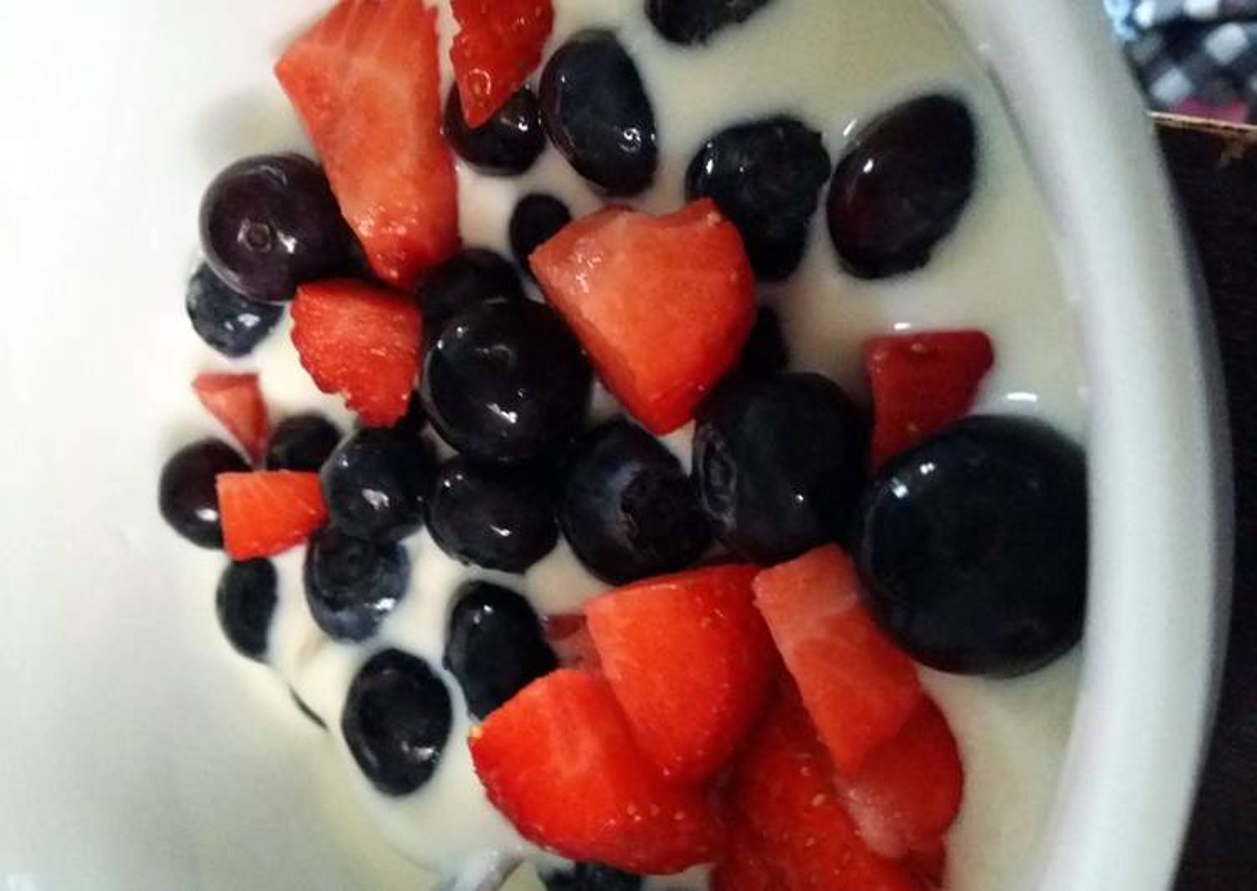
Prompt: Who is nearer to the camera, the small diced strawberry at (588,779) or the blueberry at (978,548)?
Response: the blueberry

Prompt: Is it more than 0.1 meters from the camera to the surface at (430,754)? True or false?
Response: true

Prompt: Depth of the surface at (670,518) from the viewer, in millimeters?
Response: 176 millimeters

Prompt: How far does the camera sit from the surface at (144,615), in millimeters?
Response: 213 millimeters

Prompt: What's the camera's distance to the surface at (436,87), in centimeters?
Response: 19.6 centimeters

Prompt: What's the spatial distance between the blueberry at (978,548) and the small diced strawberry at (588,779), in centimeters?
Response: 4.3 centimeters

